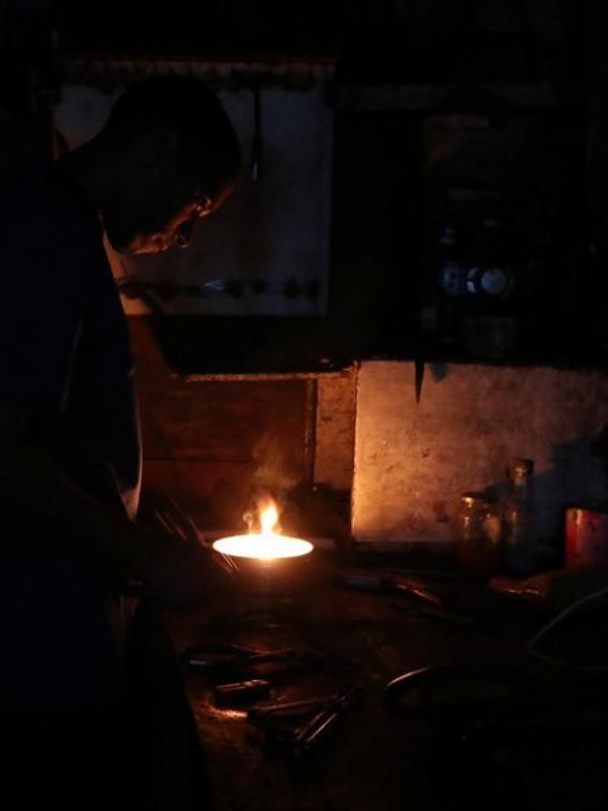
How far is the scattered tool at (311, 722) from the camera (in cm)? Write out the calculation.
Opposite edges: (247, 720), (360, 698)
Physical size parallel to the image plane ≈ 16.3 cm
Size in pixels = sqrt((360 - 247)^2 + (720 - 698)^2) = 115 px
Focal length ≈ 1070 px
Distance = focal length * physical size / size in pixels = 1070 * 16.3 / 115 = 151.7 cm
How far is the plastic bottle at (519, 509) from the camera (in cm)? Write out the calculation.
Opposite edges: (519, 458), (519, 574)
Physical size parallel to the image plane ≈ 26.2 cm
Size in pixels = 574 - 458 = 116 px
Distance = focal length * physical size / size in pixels = 1070 * 26.2 / 116 = 241.7 cm
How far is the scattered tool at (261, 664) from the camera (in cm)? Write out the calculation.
Opposite edges: (180, 661), (323, 661)
Physical size parallel to the image plane ≈ 23.3 cm
Size in pixels = 323 - 180 = 143 px
Distance = focal length * physical size / size in pixels = 1070 * 23.3 / 143 = 174.3 cm
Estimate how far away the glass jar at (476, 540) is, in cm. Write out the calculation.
Opposite edges: (481, 491), (478, 578)
Physical size parallel to the image plane ≈ 19.8 cm
Size in pixels = sqrt((481 - 478)^2 + (578 - 491)^2) = 87 px
Distance = focal length * physical size / size in pixels = 1070 * 19.8 / 87 = 243.5 cm
